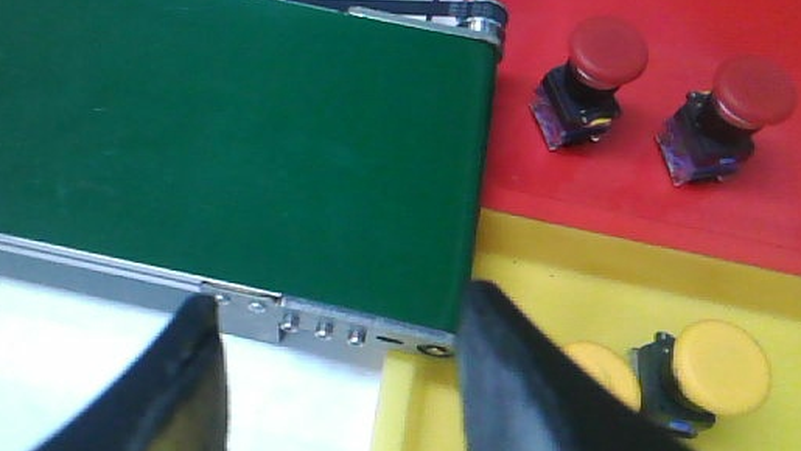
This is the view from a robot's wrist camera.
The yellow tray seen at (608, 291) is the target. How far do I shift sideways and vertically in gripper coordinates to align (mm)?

right by 137mm and down by 142mm

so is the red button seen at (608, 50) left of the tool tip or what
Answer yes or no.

no

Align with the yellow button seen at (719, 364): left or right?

right

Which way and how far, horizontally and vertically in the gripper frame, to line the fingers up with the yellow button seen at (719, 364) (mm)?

right by 150mm and down by 122mm

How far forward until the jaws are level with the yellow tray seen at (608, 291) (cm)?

24.6cm

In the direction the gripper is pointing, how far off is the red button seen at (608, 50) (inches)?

10.6in

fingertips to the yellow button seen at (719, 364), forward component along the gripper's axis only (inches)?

6.3in

